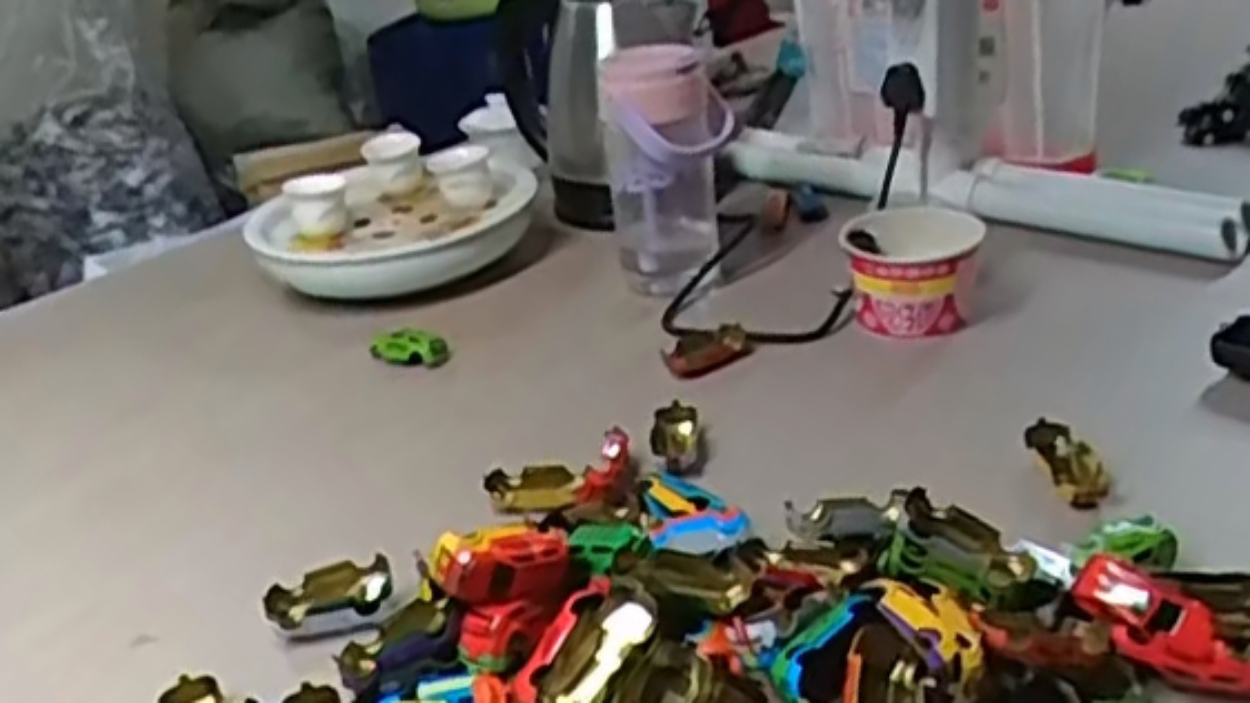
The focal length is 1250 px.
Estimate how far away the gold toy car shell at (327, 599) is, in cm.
65.7
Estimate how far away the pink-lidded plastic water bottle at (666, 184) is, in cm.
95.8
